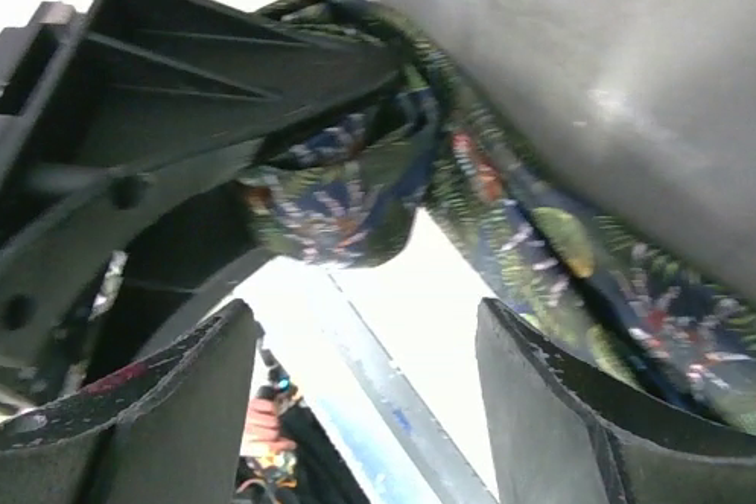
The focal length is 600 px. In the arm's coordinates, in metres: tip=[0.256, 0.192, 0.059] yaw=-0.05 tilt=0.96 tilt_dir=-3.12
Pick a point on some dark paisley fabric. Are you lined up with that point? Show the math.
Dark paisley fabric: at (615, 300)
Going straight down, the gripper lands at: (496, 231)
Offset right in the picture ≈ 0.036 m
Offset up in the picture ≈ 0.014 m (measured in the arm's xy plane; from this camera angle, the point appears below the landing spot)
Picture right, in the arm's axes = (cos(yaw), sin(yaw)) = (cos(-0.05), sin(-0.05)) = (0.999, -0.050)
Picture up, in the arm's axes = (-sin(yaw), cos(yaw)) = (0.050, 0.999)
Move = offset right × picture right + offset up × picture up = 0.036 × (0.999, -0.050) + 0.014 × (0.050, 0.999) = (0.037, 0.012) m
Goal = tip + move = (0.256, 0.192) + (0.037, 0.012) = (0.293, 0.204) m
Length of the move = √(0.037² + 0.012²) = 0.039 m
Lined up (within 0.02 m)? 0.039 ≥ 0.02, so no
